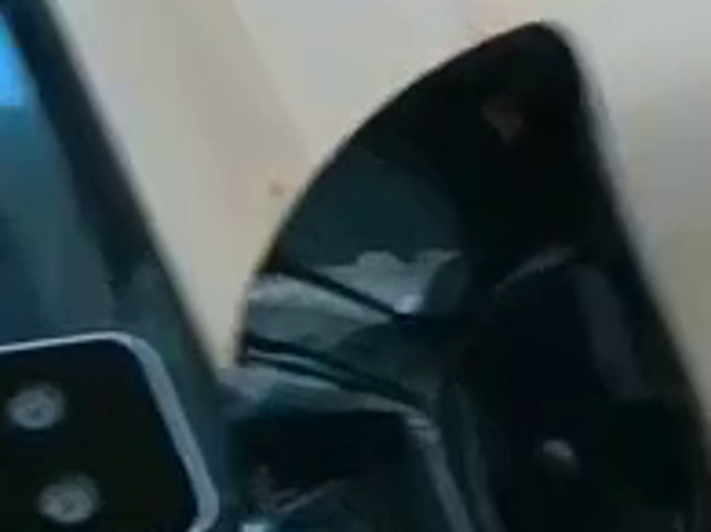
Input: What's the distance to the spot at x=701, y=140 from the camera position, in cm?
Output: 13.6 cm.
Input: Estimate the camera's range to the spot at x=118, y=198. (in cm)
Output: 26.4 cm.
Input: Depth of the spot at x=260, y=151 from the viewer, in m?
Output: 0.217 m.
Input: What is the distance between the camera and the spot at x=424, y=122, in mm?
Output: 139 mm.
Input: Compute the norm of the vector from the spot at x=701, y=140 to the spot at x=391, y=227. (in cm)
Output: 3.8 cm.
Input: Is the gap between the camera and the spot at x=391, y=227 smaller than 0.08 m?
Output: No.
